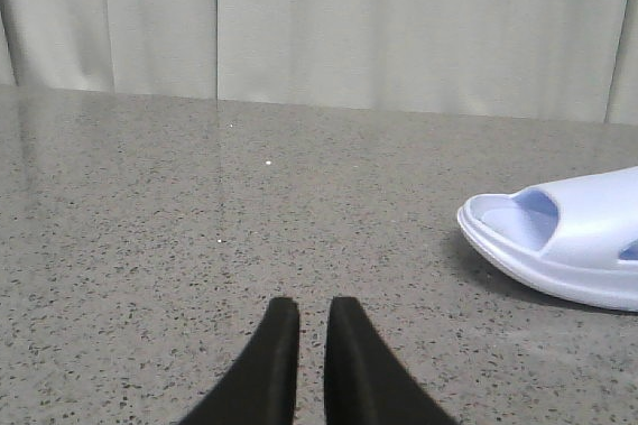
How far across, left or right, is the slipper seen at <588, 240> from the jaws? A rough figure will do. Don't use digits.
Right by fourteen centimetres.
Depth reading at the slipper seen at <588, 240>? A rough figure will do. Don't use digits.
Twenty-eight centimetres.
